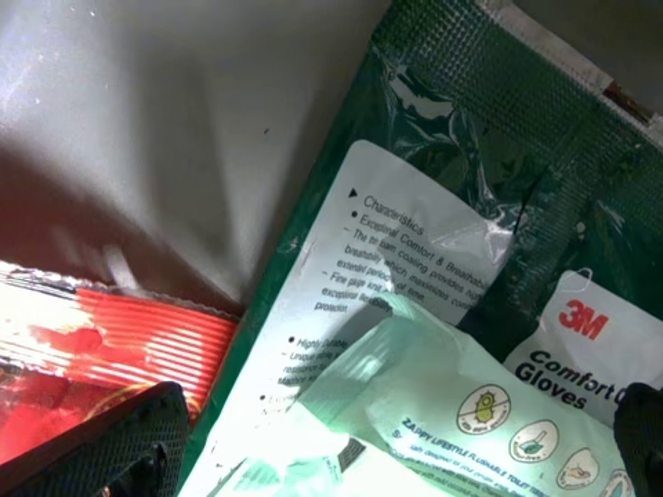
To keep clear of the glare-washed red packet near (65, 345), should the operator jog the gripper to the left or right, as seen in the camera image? right
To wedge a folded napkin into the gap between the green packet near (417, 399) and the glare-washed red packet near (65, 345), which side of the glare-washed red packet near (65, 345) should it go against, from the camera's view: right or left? right
